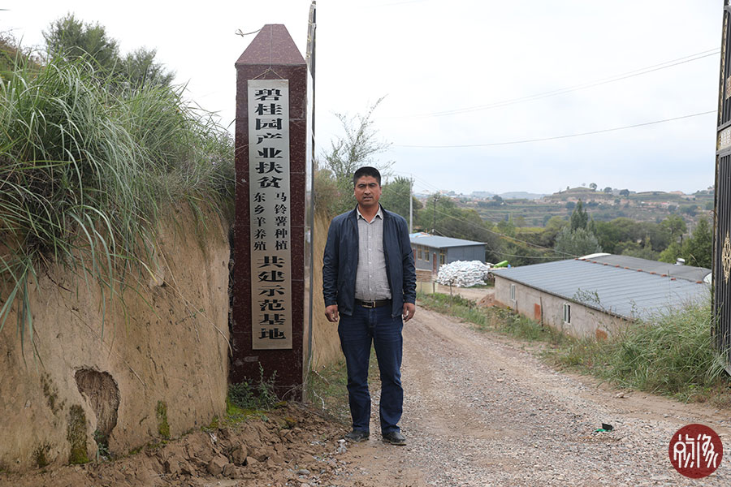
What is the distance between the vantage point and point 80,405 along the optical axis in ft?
9.34

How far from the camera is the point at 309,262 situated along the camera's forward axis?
507 centimetres

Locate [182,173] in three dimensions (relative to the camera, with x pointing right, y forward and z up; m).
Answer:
(-1.31, 4.11, 0.50)

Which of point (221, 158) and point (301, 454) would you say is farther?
point (221, 158)

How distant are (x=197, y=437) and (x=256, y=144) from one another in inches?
88.7

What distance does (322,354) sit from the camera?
725 centimetres

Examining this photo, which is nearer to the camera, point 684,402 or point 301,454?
point 301,454

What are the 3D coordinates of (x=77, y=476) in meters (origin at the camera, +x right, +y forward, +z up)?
(-1.35, 2.71, -1.10)

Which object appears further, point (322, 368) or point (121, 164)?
point (322, 368)

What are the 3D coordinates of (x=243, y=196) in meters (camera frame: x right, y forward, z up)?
(-0.98, 4.62, 0.38)

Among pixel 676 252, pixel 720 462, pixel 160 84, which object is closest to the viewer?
pixel 720 462

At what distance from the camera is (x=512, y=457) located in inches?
158

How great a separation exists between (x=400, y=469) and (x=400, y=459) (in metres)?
0.19

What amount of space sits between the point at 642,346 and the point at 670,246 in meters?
45.3

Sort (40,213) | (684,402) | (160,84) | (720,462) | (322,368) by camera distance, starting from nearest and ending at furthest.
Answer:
(40,213) < (720,462) < (160,84) < (684,402) < (322,368)

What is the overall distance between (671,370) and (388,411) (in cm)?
337

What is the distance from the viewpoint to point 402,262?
4.37 metres

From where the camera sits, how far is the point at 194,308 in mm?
3902

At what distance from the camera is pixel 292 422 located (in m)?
4.44

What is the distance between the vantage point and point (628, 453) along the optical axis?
3.94m

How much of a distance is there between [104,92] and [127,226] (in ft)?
2.87

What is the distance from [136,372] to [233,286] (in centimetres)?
156

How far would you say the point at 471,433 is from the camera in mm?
4828
